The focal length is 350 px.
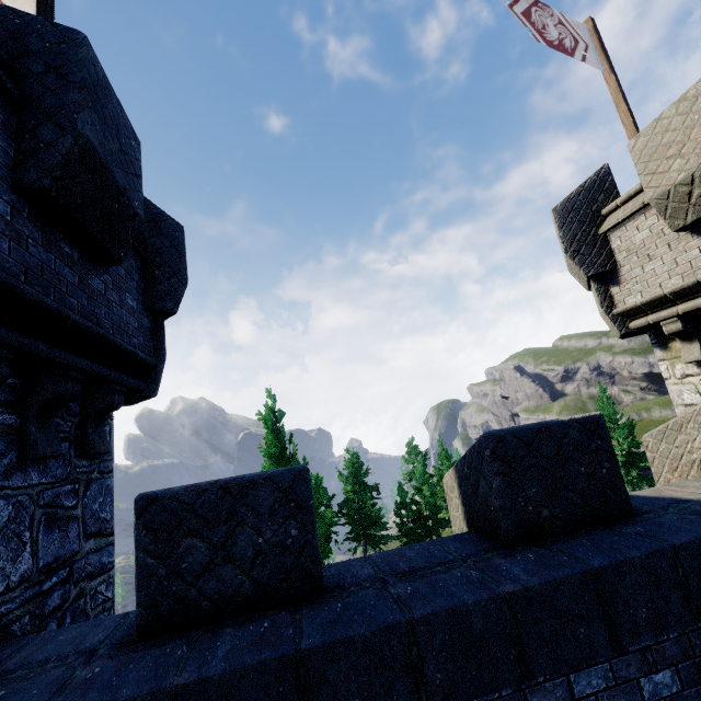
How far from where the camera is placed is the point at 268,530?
279cm

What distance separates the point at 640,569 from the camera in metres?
2.55

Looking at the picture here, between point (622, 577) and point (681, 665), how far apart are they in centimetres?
66

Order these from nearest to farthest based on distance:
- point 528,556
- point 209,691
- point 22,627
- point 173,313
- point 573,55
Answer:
1. point 209,691
2. point 528,556
3. point 22,627
4. point 173,313
5. point 573,55

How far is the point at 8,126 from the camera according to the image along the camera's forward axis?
2.94 metres

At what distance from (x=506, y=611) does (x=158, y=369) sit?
5491mm

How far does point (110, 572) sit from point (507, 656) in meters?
4.82

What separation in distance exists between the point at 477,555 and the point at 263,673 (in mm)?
1866

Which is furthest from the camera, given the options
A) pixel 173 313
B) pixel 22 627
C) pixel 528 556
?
pixel 173 313

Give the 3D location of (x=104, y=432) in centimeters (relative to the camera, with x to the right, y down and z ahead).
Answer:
(-321, 107, 458)

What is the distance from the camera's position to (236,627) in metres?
2.46

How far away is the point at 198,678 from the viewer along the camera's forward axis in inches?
78.3

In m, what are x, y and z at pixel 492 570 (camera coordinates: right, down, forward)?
(1.09, 1.68, 2.69)

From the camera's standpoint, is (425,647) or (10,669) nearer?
(425,647)

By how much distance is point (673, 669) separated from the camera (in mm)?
2414

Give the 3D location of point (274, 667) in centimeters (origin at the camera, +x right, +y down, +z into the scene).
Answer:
(-45, 186, 205)

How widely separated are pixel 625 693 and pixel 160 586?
3.29 meters

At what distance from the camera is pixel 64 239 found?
3.55 metres

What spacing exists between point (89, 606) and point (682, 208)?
10.00 meters

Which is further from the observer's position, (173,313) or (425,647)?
(173,313)

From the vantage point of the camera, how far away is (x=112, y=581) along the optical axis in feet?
15.0

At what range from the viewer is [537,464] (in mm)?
3279

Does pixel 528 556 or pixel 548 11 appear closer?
pixel 528 556
